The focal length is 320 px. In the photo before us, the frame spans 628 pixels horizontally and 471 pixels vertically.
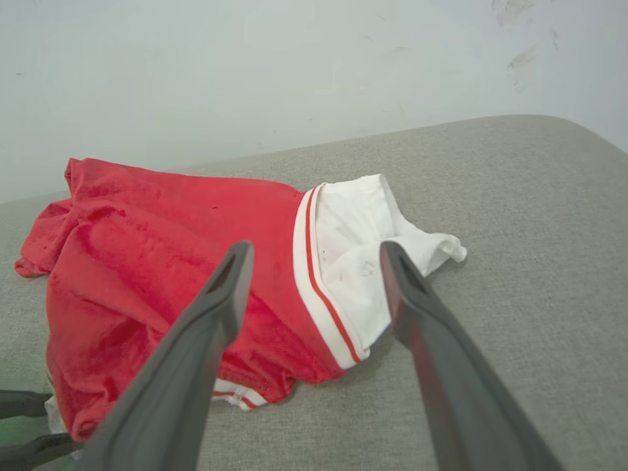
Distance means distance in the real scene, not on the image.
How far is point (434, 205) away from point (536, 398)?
0.170m

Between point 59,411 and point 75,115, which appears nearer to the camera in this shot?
point 59,411

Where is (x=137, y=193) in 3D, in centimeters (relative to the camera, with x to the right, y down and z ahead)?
(-15.9, -3.8, 28.5)

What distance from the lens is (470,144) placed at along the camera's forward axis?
1.231ft

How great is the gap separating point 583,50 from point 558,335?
58.2 cm

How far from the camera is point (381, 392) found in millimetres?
186

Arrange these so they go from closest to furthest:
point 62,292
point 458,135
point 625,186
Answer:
1. point 62,292
2. point 625,186
3. point 458,135

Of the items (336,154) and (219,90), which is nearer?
(336,154)

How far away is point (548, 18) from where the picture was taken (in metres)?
0.485

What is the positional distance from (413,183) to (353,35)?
1.055ft

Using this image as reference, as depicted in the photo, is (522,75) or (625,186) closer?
(625,186)

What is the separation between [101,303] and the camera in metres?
0.206

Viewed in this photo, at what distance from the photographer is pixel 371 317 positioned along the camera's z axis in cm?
18.2

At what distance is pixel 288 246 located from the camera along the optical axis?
0.235 meters

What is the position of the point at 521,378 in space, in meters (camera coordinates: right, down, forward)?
(0.119, 0.082, 0.179)

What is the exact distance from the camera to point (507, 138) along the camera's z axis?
1.240 ft

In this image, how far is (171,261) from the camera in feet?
0.777

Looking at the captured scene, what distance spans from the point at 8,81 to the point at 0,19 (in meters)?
0.102

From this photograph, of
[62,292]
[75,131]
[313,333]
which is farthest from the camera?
[75,131]

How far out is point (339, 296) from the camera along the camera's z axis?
19.4 cm

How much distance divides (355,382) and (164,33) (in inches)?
22.52

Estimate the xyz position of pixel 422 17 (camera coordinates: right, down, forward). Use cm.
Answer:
(17.0, -34.1, 48.5)

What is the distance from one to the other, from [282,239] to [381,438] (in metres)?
0.142
